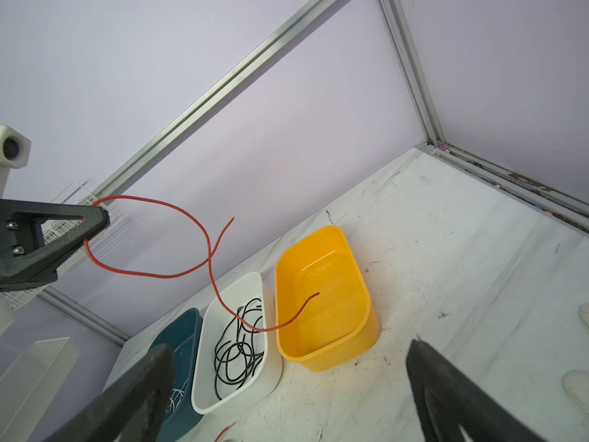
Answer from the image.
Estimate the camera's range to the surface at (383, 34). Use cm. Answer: approximately 55.2 cm
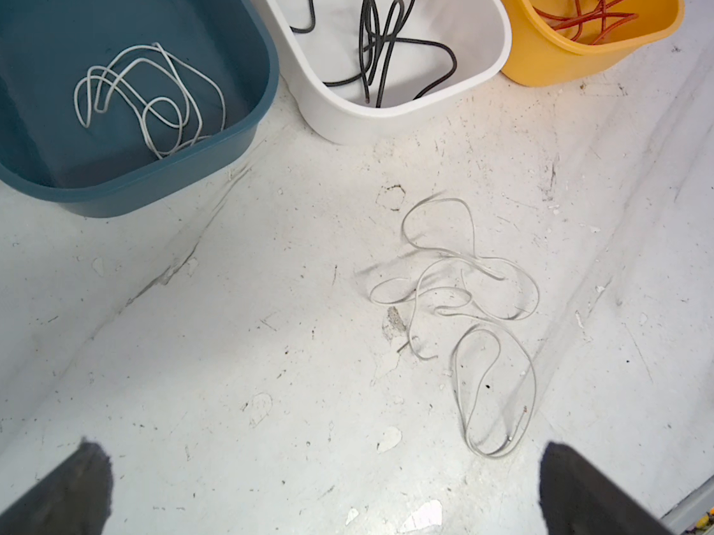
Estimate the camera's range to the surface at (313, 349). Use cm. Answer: approximately 28.4 cm
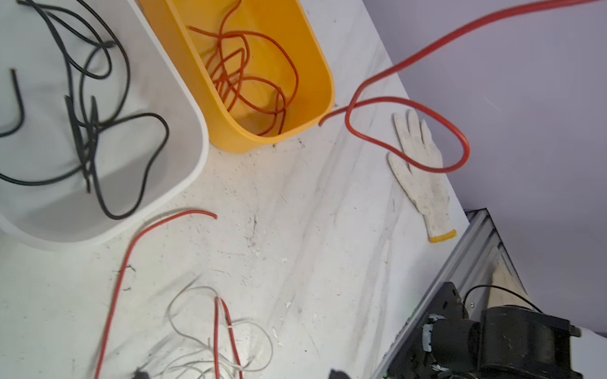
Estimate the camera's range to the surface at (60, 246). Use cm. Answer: approximately 16.7 cm
